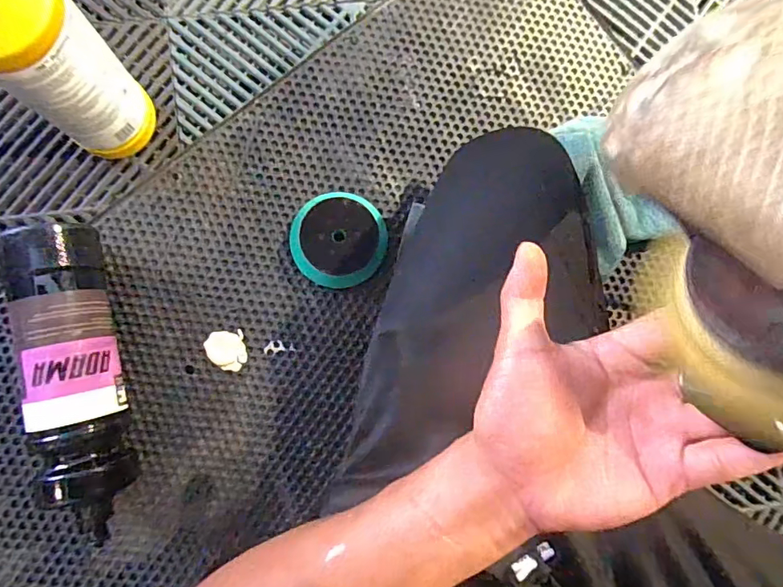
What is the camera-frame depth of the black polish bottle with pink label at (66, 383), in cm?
44.4
